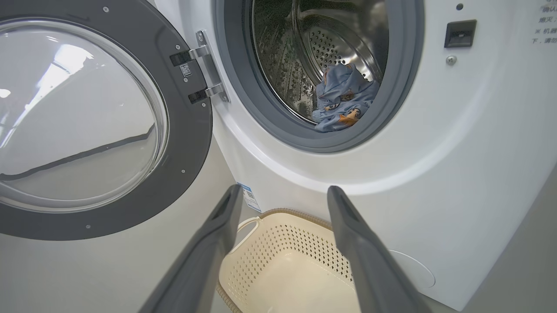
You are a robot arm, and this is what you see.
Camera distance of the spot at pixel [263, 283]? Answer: The spot at pixel [263, 283] sits about 49 centimeters away.
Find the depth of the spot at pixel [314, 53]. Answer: About 56 centimeters.
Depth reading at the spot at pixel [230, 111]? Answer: 46 centimeters, roughly.
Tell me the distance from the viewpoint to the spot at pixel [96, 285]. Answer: About 58 centimeters.
